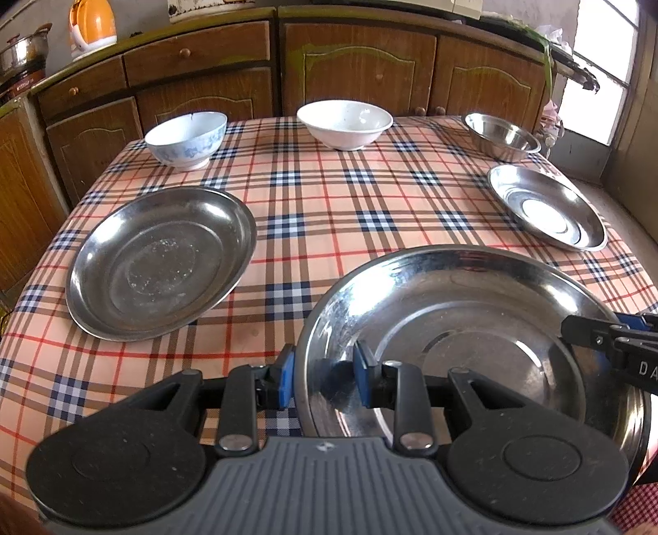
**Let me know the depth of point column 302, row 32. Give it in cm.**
54.0

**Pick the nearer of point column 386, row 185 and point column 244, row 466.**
point column 244, row 466

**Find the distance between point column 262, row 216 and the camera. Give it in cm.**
34.8

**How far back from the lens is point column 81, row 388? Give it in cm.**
19.2

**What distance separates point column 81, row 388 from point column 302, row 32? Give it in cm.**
77.2

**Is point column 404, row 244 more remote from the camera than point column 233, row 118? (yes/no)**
No.

